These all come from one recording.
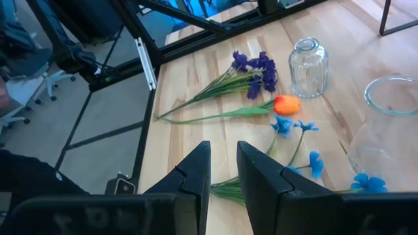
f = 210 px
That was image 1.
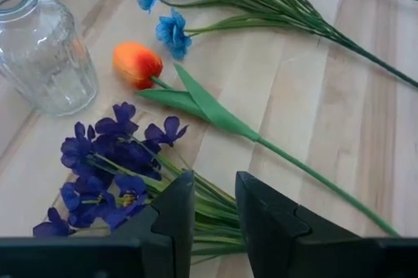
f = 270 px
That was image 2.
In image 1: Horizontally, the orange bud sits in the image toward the right.
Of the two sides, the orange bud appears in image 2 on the left.
